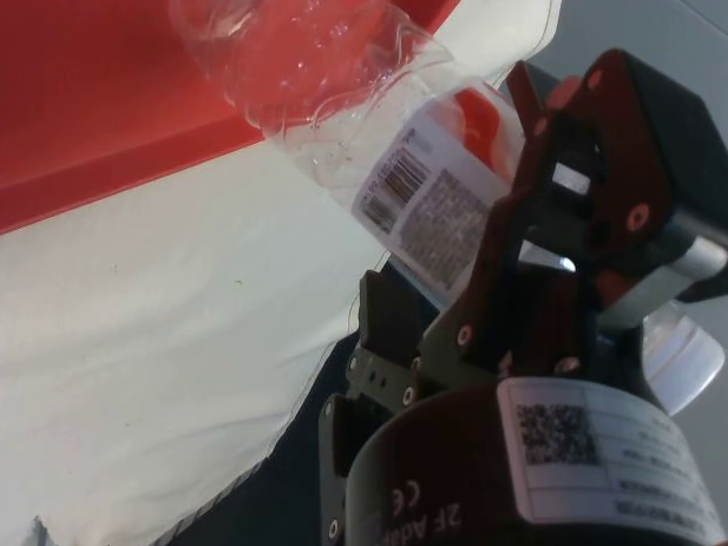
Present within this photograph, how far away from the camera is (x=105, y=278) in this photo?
39.0 centimetres

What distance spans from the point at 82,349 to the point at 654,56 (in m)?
0.96

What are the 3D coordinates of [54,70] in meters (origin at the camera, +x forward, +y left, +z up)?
(0.255, 0.108, 0.071)

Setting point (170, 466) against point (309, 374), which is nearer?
point (170, 466)

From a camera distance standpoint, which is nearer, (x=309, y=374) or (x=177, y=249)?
(x=177, y=249)

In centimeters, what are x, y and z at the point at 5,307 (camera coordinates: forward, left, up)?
(34.1, 16.9, -1.6)

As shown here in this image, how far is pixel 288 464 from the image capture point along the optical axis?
3.949 ft

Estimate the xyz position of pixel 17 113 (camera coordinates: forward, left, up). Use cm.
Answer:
(25.7, 12.2, 5.6)

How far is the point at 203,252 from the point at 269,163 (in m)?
0.07

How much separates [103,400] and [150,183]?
217 mm

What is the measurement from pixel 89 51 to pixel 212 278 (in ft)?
0.82

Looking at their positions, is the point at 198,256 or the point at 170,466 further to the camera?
the point at 170,466

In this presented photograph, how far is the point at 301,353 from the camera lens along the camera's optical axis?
0.84 m

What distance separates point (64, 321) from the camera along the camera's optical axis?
39.1 cm

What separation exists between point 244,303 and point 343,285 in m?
0.19

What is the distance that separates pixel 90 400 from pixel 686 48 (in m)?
0.95

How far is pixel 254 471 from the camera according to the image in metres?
1.18

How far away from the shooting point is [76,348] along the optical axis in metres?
0.42

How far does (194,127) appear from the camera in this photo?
0.34 metres

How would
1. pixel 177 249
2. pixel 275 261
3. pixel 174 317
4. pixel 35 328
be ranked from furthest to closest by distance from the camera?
1. pixel 275 261
2. pixel 174 317
3. pixel 177 249
4. pixel 35 328

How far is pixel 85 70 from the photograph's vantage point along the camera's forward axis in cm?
26.5

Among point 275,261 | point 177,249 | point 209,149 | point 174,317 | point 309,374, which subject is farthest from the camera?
point 309,374

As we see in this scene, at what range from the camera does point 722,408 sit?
1.15m
